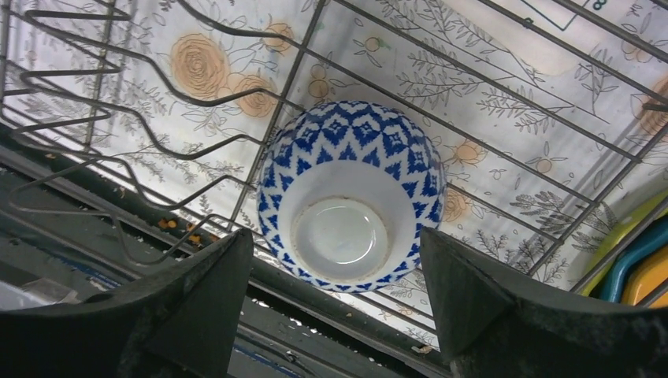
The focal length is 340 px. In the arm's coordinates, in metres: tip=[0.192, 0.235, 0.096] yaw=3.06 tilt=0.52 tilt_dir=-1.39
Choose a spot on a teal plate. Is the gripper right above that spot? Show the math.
Teal plate: at (617, 277)
Spot straight below the gripper: (338, 225)
Gap right in the picture ≈ 0.157 m
Gap up in the picture ≈ -0.047 m
Picture right, in the arm's axes = (cos(yaw), sin(yaw)) = (cos(3.06), sin(3.06)) = (-0.997, 0.082)
Picture up, in the arm's axes = (-sin(yaw), cos(yaw)) = (-0.082, -0.997)
Move = gap right × picture right + gap up × picture up = 0.157 × (-0.997, 0.082) + (-0.047) × (-0.082, -0.997) = (-0.153, 0.060) m
Target = tip + move = (0.192, 0.235) + (-0.153, 0.060) = (0.039, 0.295) m
Distance to move = √((-0.153)² + 0.060²) = 0.164 m
Lined up (within 0.02 m)? 0.164 ≥ 0.02, so no
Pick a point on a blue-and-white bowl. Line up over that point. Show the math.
Blue-and-white bowl: at (350, 196)
Spot straight below the gripper: (338, 225)
Gap right in the picture ≈ 0.005 m
Gap up in the picture ≈ 0.012 m
Picture right, in the arm's axes = (cos(yaw), sin(yaw)) = (cos(3.06), sin(3.06)) = (-0.997, 0.082)
Picture up, in the arm's axes = (-sin(yaw), cos(yaw)) = (-0.082, -0.997)
Move = gap right × picture right + gap up × picture up = 0.005 × (-0.997, 0.082) + 0.012 × (-0.082, -0.997) = (-0.006, -0.012) m
Target = tip + move = (0.192, 0.235) + (-0.006, -0.012) = (0.186, 0.223) m
Distance to move = √((-0.006)² + (-0.012)²) = 0.013 m
Lined up already (within 0.02 m)? 0.013 < 0.02, so yes
